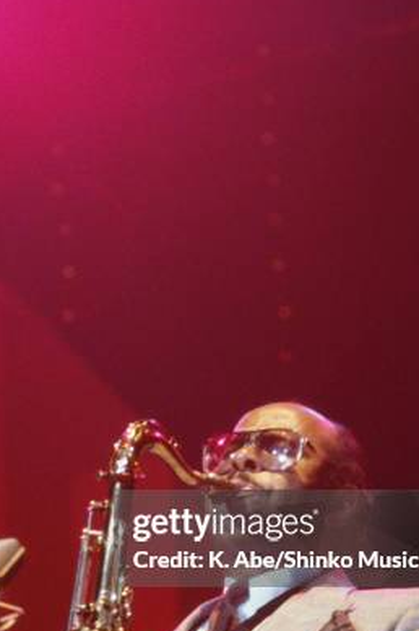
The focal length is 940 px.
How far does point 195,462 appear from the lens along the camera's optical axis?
3.69 m

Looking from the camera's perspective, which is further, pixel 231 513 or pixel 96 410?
pixel 96 410

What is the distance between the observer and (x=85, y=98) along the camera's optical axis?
4.41 m

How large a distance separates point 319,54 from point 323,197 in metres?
0.65

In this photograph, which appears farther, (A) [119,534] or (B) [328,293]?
(B) [328,293]

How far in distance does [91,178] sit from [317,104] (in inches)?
41.6

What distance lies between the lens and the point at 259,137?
413 cm

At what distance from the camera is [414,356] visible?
3600 mm

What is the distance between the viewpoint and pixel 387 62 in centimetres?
402

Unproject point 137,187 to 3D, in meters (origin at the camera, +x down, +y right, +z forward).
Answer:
(-0.57, -0.32, 4.24)

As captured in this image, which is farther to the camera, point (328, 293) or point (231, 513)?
point (328, 293)

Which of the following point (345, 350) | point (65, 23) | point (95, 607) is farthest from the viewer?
point (65, 23)

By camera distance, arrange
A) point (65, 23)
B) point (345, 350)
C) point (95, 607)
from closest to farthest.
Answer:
point (95, 607) → point (345, 350) → point (65, 23)

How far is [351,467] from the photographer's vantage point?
3143mm

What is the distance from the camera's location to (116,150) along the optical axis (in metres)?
4.32

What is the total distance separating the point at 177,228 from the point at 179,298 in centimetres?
32

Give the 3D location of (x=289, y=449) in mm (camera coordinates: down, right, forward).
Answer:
(432, 259, 3018)

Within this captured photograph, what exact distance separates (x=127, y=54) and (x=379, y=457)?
2212 millimetres

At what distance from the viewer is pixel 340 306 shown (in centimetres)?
377

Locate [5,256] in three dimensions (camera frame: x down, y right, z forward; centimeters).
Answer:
(-27, -93, 427)

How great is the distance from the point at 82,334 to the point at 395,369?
1.36 m

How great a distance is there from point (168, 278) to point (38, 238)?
65 cm

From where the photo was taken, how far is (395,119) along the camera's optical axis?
393 centimetres
